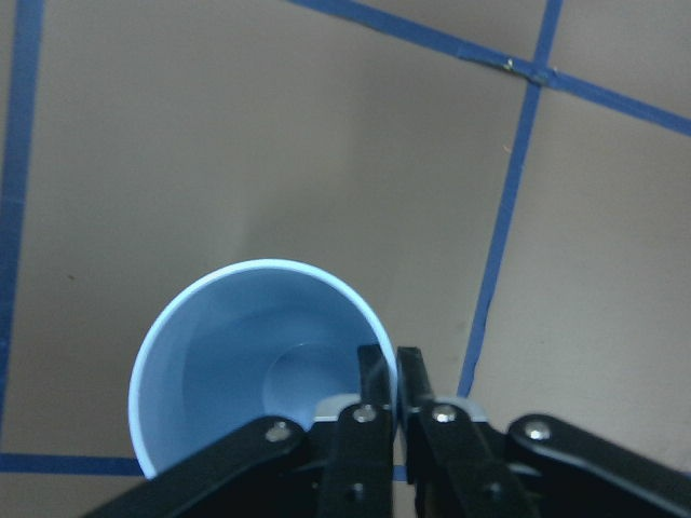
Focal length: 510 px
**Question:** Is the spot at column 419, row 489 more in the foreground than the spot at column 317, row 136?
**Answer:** yes

